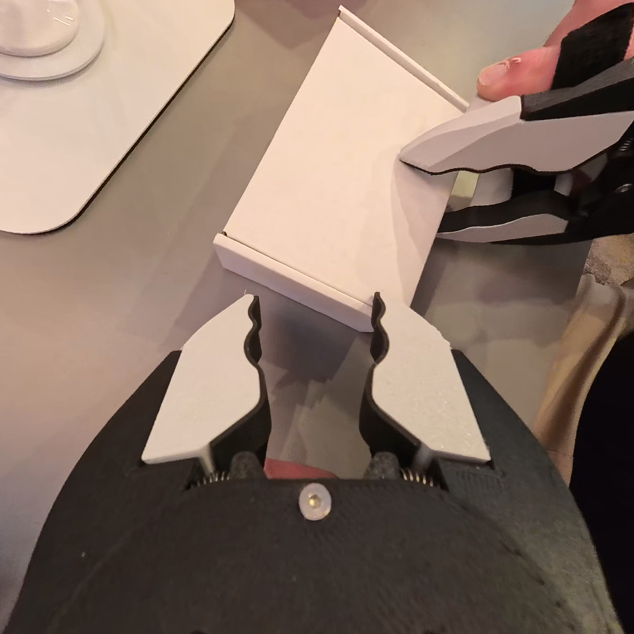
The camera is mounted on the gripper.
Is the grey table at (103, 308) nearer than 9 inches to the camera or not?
yes
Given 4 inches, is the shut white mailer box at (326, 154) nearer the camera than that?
no
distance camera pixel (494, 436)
2.5 inches
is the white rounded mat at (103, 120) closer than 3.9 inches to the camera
no
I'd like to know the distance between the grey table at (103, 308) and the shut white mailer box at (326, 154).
6.1 inches
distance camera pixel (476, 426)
2.6 inches
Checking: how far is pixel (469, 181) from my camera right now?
9.3 inches
